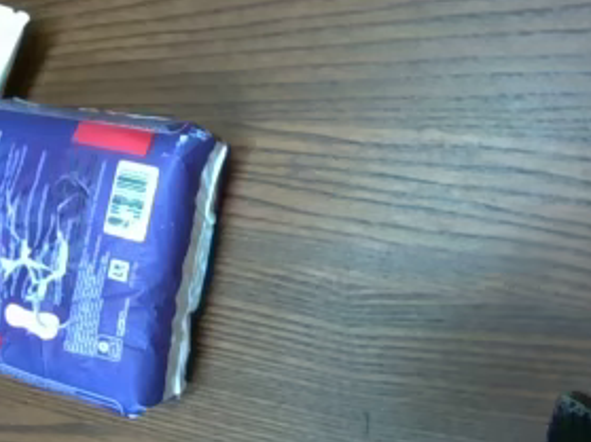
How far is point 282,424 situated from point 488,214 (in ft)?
0.44

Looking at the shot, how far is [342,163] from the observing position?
32.8 centimetres

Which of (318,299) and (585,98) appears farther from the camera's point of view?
(318,299)

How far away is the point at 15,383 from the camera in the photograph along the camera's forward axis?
1.217ft

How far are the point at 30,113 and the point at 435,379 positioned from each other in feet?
0.72

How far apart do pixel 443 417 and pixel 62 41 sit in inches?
10.75

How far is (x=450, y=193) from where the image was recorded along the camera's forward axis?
1.036 ft

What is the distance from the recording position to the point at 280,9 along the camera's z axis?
1.103 feet

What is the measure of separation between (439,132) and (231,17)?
0.12 meters

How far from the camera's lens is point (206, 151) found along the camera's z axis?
0.30m

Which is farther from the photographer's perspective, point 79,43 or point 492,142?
point 79,43

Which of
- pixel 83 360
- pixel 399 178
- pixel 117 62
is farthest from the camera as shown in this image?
pixel 117 62

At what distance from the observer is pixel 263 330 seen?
0.34 meters

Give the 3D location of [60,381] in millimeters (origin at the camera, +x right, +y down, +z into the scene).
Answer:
(-104, 71, 296)

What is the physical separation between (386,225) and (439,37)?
8.9 centimetres

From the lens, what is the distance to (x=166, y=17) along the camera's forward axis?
0.35 m

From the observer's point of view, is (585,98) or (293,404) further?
(293,404)

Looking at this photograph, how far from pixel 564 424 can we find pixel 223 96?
0.27 meters

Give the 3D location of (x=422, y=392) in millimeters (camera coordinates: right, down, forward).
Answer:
(54, 75, 317)

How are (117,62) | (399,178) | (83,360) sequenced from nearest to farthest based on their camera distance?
(83,360) < (399,178) < (117,62)

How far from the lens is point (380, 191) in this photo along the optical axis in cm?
32.3

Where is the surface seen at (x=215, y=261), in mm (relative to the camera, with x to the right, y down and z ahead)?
(-41, 20, 342)

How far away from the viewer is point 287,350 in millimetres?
332
